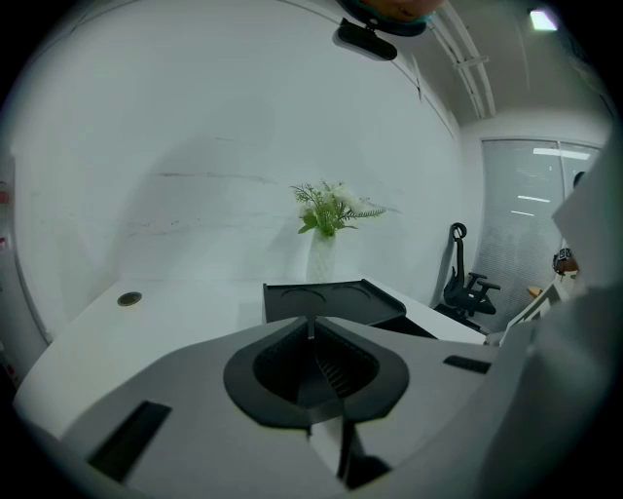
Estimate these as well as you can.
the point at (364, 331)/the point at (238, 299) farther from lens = The point at (238, 299)
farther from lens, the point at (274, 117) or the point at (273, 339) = The point at (274, 117)
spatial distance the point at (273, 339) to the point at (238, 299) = 303 millimetres
